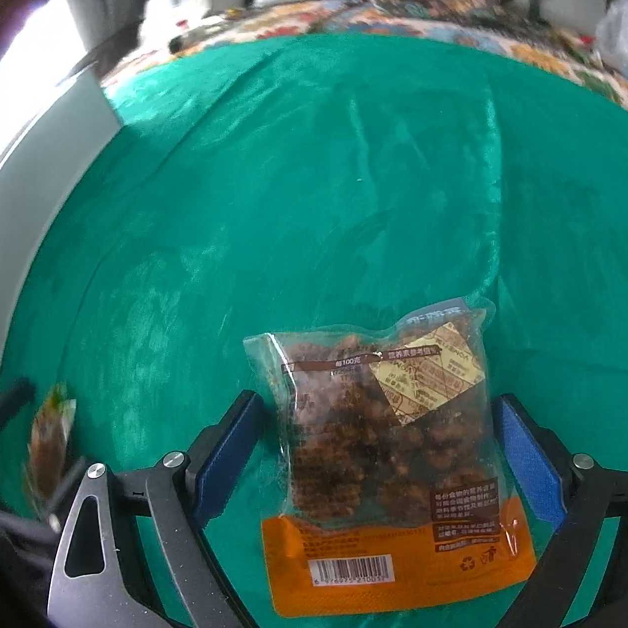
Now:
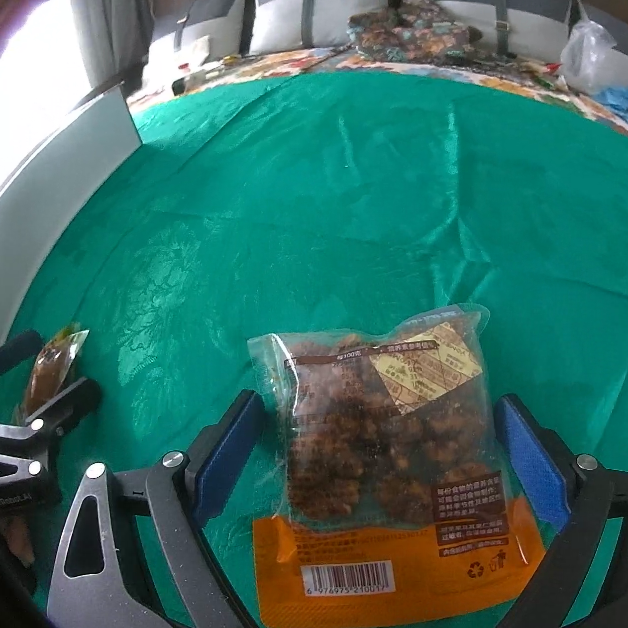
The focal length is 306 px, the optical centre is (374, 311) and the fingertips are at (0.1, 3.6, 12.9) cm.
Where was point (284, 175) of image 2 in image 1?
[281, 190]
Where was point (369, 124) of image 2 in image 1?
[389, 111]
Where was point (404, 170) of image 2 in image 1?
[430, 192]
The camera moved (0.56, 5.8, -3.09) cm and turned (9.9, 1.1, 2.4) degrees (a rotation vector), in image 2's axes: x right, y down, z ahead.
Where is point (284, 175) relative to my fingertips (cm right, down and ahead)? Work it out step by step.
Same point in image 1: (281, 190)
Lens distortion: too large to triangulate
Depth ≈ 19.2 cm
Right of the camera ≈ -6.3 cm
Down from the camera ≈ -9.5 cm
Offset = (right, down, depth) − fingertips = (-6.3, -9.5, 19.2) − (0.1, 3.6, 12.9) = (-6.4, -13.1, 6.3) cm
Would closing now pinch that exact spot? no
